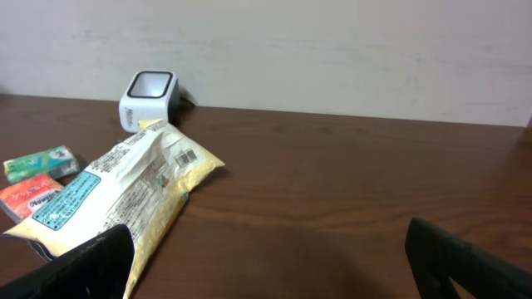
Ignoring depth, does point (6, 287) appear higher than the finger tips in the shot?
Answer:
No
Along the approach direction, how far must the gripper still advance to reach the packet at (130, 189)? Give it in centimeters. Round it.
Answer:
Around 16 centimeters
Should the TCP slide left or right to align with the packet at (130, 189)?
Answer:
Left
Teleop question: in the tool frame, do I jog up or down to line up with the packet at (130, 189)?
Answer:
Down
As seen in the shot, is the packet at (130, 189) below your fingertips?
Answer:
No
